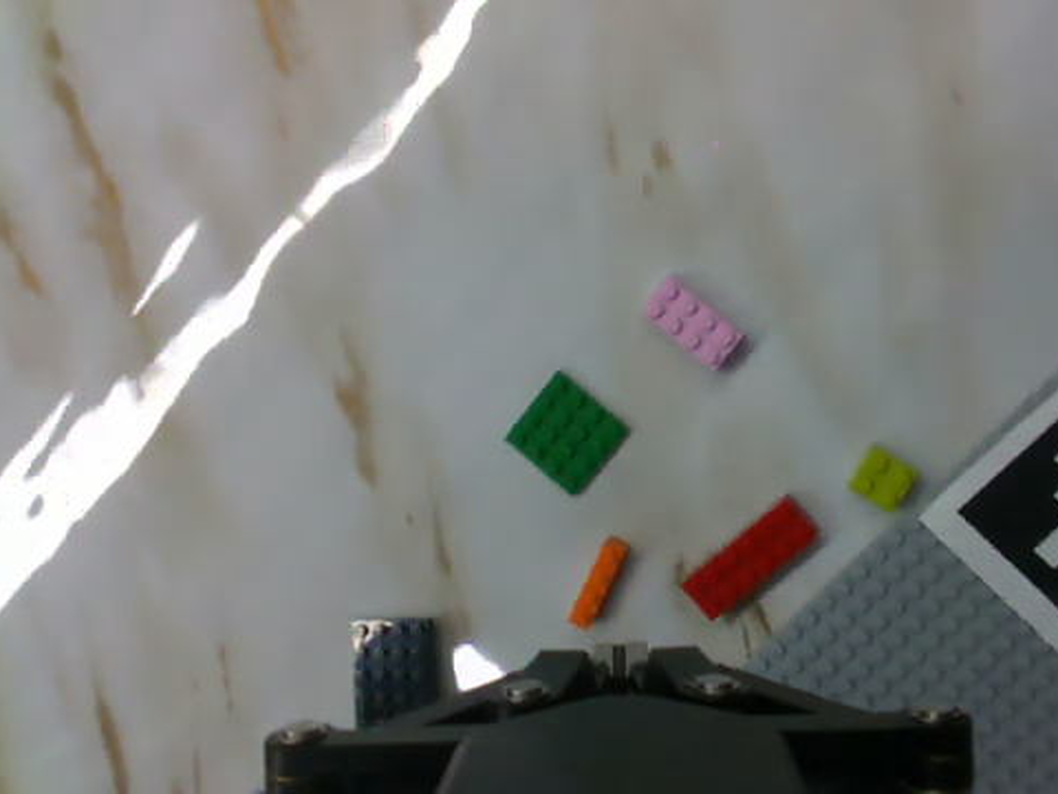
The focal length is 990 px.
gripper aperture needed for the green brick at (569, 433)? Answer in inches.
Close to 1.3 in.
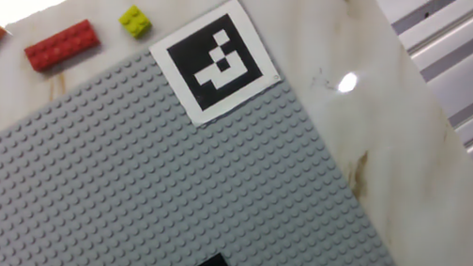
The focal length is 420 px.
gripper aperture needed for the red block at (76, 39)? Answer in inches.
Close to 0.7 in.
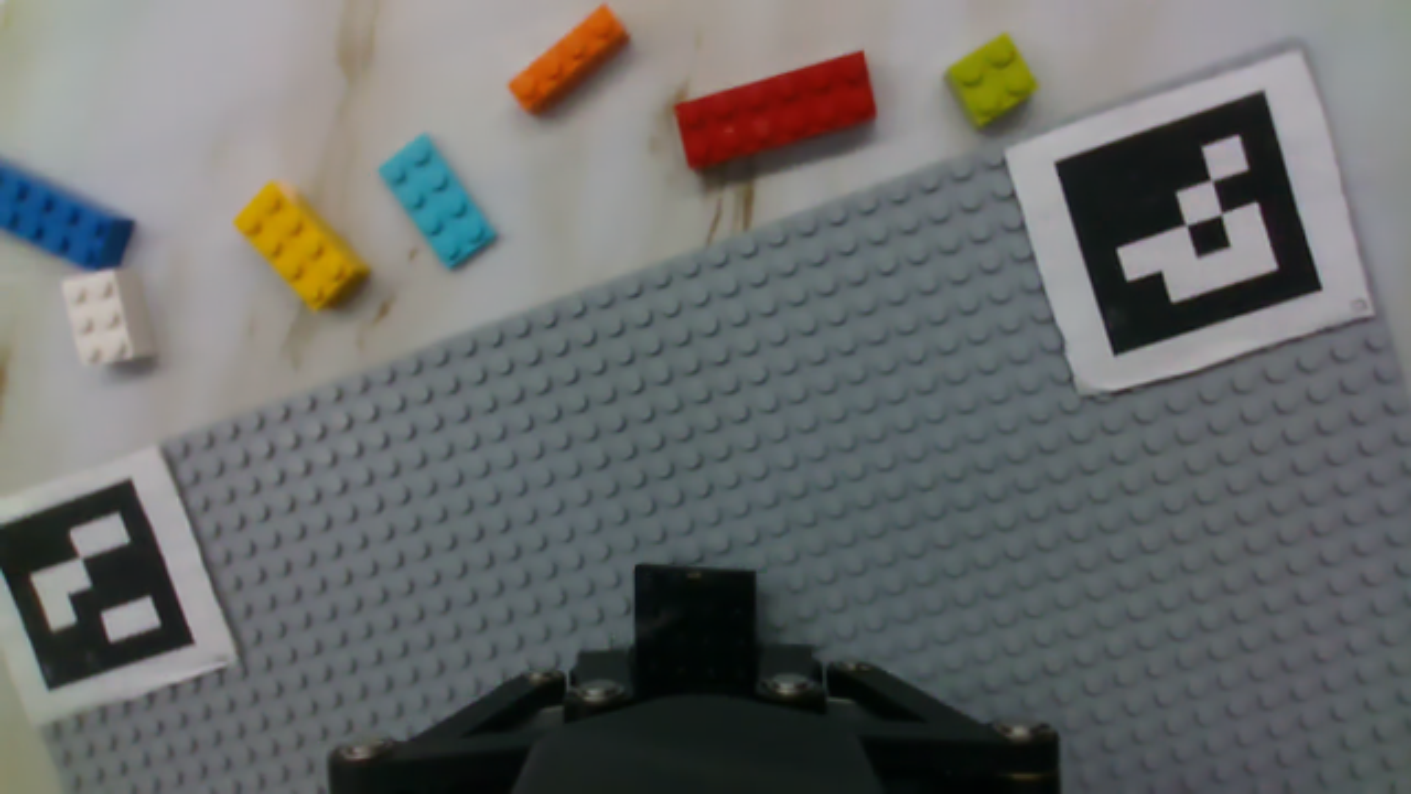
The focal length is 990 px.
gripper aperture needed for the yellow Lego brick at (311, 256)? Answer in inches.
Close to 0.7 in.
